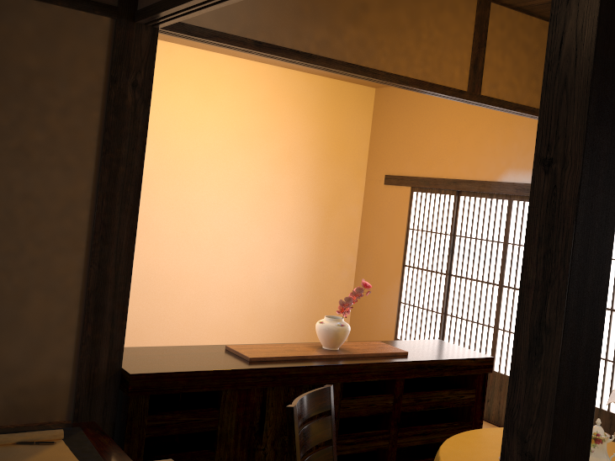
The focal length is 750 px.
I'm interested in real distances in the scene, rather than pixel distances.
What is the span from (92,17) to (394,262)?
512cm

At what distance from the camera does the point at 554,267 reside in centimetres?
123

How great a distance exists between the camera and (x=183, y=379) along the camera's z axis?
10.9 ft

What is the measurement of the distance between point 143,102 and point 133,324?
4.15 m

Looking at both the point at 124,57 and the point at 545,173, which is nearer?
the point at 545,173

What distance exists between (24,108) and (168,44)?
4124 millimetres

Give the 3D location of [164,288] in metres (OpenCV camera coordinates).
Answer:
(-1.34, 0.54, 7.14)

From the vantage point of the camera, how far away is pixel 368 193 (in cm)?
820

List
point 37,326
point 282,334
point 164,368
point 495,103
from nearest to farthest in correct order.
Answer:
point 37,326 → point 164,368 → point 495,103 → point 282,334

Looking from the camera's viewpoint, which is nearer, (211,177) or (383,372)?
(383,372)

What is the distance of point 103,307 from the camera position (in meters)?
3.22

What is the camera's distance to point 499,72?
14.2 ft

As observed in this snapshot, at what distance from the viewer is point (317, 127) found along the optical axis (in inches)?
309

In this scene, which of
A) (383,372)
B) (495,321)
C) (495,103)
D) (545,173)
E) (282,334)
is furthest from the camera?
(282,334)

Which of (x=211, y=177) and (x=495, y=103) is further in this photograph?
(x=211, y=177)

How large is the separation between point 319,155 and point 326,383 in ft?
14.6

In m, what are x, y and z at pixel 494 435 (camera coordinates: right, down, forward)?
(0.95, 1.04, 3.77)

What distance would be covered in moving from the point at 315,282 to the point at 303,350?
13.5 feet

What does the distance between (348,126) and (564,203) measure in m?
6.93

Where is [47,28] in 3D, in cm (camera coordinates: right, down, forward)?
(-103, -80, 300)

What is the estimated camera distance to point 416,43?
13.0 feet

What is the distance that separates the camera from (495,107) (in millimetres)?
4344

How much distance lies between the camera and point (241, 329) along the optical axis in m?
7.62
